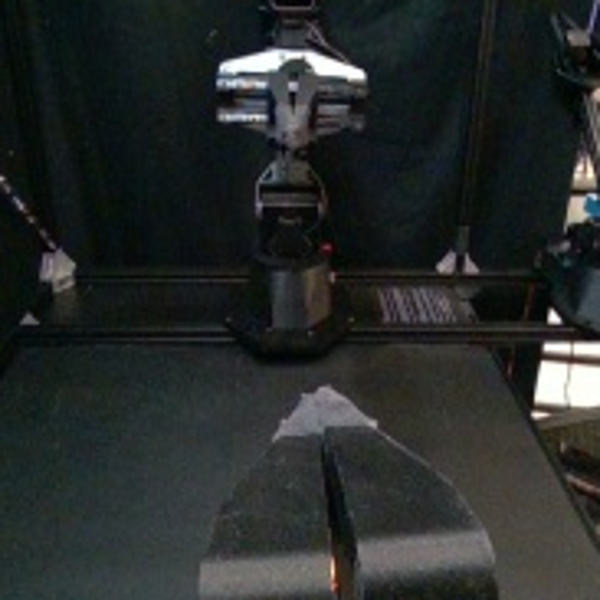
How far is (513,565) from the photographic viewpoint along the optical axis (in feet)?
1.67

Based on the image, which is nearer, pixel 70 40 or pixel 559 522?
pixel 559 522

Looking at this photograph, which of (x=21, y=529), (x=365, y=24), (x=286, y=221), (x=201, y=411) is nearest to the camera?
(x=21, y=529)

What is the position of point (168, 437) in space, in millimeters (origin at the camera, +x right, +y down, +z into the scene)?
(-165, 130, 641)

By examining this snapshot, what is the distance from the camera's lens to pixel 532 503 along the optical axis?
0.57 m

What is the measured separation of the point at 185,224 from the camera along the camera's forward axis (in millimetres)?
978

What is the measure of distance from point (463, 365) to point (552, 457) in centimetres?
18.0

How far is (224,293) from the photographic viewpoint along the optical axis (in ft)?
3.06

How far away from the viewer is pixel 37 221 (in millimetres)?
879

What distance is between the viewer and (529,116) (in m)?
0.93

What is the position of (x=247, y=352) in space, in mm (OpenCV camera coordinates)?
(-80, 61, 791)

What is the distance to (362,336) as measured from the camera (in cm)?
82.6

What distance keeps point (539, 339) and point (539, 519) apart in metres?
0.35

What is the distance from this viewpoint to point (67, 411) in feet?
2.21

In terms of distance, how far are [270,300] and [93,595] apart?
40.7 centimetres

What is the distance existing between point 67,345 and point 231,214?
342mm

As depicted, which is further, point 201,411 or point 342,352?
point 342,352

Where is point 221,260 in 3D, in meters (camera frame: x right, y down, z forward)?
(-0.152, -0.056, 1.001)

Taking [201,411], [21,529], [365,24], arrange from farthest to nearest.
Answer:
[365,24]
[201,411]
[21,529]

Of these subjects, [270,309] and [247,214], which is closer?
[270,309]

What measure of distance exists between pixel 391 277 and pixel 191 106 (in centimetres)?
43.3

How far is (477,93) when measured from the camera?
899 millimetres

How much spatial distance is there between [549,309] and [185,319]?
2.407ft
